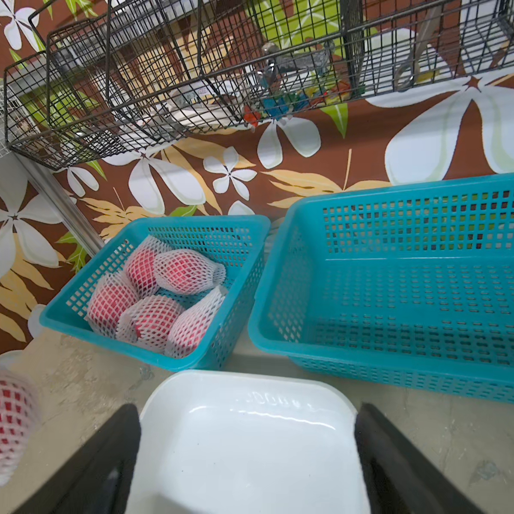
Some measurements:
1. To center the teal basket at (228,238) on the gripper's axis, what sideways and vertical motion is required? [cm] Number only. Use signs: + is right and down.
-3.4, 11.8
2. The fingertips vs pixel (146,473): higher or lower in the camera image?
higher
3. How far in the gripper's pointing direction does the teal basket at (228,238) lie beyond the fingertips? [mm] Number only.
416
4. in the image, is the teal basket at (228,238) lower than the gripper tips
no
